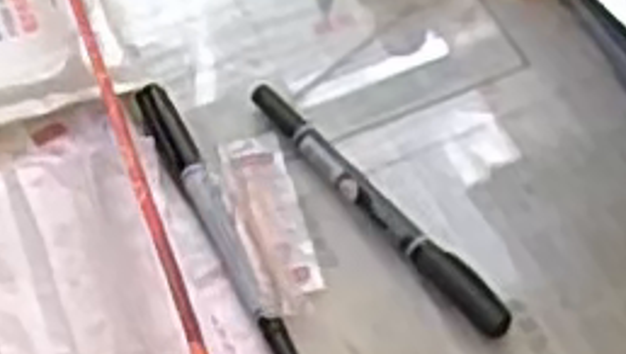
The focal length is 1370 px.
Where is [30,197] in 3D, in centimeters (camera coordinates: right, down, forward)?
(-10.4, 0.7, 50.3)

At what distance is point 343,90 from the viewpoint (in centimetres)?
55.8

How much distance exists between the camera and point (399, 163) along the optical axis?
539mm

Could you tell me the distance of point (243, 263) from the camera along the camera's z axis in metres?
0.50

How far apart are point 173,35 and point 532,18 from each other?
149mm

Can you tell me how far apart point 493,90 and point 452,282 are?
3.91 inches

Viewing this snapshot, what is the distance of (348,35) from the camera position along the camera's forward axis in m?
0.58

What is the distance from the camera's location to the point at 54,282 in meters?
0.48

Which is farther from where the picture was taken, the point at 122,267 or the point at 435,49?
the point at 435,49

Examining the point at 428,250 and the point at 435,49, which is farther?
the point at 435,49

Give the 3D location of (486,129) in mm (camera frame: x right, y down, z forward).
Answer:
(68, -19, 550)

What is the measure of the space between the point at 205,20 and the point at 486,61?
0.385 ft

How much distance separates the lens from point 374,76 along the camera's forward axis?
0.56 m

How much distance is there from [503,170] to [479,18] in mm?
76

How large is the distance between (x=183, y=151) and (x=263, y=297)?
7.2cm

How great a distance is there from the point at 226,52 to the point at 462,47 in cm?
9.7

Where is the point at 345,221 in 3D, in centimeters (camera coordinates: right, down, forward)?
(1.2, 1.7, 52.1)

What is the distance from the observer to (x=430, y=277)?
0.50 m

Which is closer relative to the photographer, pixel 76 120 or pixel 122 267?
pixel 122 267

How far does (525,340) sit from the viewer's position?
0.49 meters

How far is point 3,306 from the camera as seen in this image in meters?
0.48
